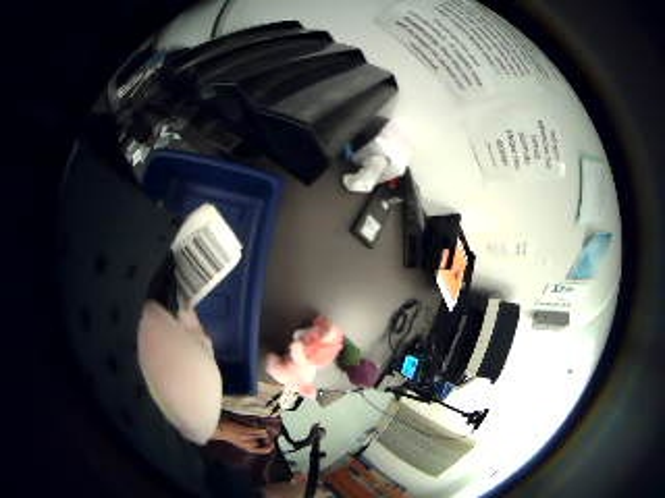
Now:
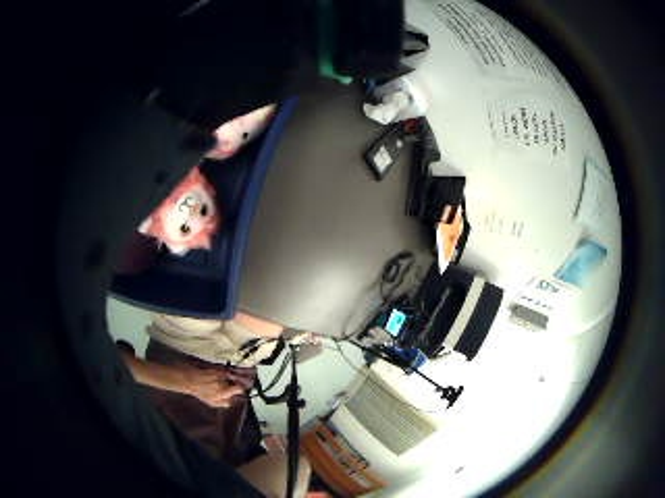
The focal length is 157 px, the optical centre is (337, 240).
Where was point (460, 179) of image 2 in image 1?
[454, 217]
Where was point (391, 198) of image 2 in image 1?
[386, 257]
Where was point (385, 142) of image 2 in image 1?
[371, 208]
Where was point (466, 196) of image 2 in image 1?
[464, 229]
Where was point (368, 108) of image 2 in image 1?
[349, 180]
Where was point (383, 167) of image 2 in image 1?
[372, 235]
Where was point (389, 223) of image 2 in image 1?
[388, 280]
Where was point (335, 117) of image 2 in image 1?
[319, 200]
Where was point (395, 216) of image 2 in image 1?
[394, 271]
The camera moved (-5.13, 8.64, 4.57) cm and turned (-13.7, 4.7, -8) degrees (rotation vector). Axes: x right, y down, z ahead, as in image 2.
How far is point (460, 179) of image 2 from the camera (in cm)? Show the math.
Match in image 1: (454, 217)
Lens distortion: too large to triangulate
Depth ≈ 49.8 cm
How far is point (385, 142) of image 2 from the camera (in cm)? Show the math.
Match in image 1: (371, 208)
Lens distortion: too large to triangulate
Depth ≈ 37.2 cm
